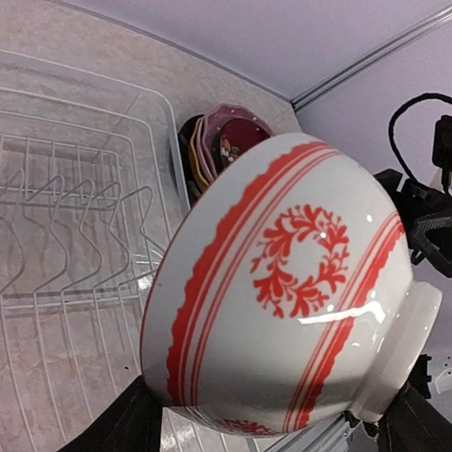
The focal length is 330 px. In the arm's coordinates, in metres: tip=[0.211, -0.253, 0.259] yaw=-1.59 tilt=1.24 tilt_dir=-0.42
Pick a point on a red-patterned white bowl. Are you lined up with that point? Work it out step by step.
Red-patterned white bowl: at (289, 317)
Where the gripper would land if it went straight down: (266, 391)
Gap right in the image ≈ -0.024 m (as if seen from straight overhead; perspective puts the point's pixel right of the landing spot)
Gap up in the image ≈ 0.012 m
Image right, in the arm's axes = (cos(yaw), sin(yaw)) = (cos(-1.59), sin(-1.59)) = (-0.019, -1.000)
Image up, in the arm's axes = (-sin(yaw), cos(yaw)) = (1.000, -0.019)
Move = gap right · image right + gap up · image up = -0.024 · (-0.019, -1.000) + 0.012 · (1.000, -0.019) = (0.012, 0.024) m
New position = tip + move = (0.211, -0.253) + (0.012, 0.024) = (0.223, -0.229) m
Length of the move = √(0.012² + 0.024²) = 0.027 m
Lined up (within 0.02 m)? 0.027 ≥ 0.02, so no
